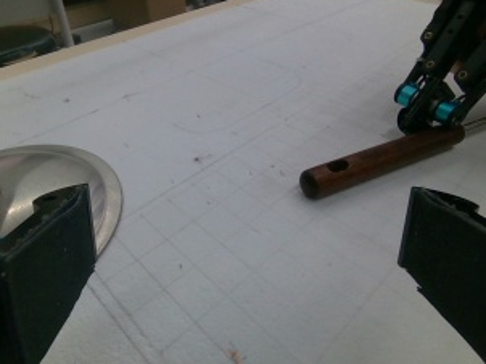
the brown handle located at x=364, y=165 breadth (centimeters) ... 1.8
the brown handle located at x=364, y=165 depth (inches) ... 8.6
